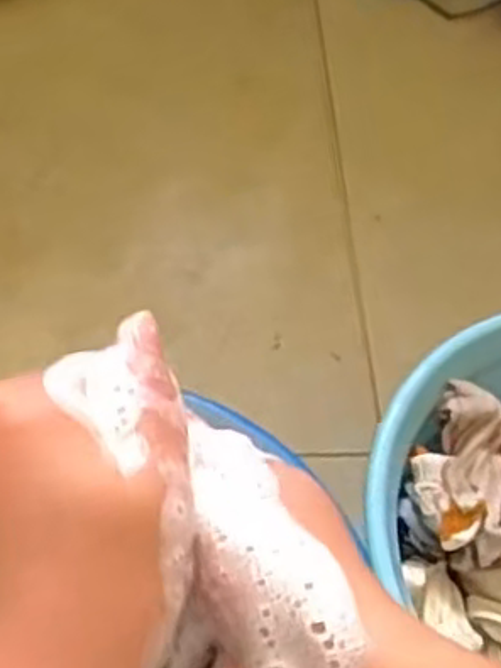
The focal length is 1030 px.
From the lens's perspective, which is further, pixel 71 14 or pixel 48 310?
pixel 71 14

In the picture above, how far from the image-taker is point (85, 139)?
35.96 inches

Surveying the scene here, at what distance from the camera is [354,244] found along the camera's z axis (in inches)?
36.40

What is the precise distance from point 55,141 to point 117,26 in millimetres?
170

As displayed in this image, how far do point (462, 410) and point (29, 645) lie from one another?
0.51 meters

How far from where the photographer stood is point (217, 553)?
25.8 cm

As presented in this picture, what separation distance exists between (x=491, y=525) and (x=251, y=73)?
0.52 m

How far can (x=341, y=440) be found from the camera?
0.79 m

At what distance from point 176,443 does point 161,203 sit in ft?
2.13

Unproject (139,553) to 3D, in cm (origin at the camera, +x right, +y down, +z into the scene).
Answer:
(-2.7, 5.3, 24.7)

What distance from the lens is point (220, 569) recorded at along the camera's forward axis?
0.844 ft

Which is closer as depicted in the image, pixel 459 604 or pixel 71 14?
pixel 459 604

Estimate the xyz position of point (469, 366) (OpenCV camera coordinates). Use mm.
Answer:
(156, 23, 737)

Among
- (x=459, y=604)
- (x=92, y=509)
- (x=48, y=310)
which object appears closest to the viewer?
(x=92, y=509)

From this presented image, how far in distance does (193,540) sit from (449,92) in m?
0.84

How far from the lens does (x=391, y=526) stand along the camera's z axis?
661 mm

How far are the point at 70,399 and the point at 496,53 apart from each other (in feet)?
2.95

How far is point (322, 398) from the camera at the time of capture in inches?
31.97

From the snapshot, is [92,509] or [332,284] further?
[332,284]

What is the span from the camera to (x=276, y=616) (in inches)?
9.82

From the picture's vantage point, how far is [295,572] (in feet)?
0.83

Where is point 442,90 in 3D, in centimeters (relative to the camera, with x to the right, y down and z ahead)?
(18.8, -23.9, 101.9)

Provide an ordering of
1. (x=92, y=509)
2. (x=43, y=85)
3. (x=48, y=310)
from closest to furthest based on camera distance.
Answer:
1. (x=92, y=509)
2. (x=48, y=310)
3. (x=43, y=85)
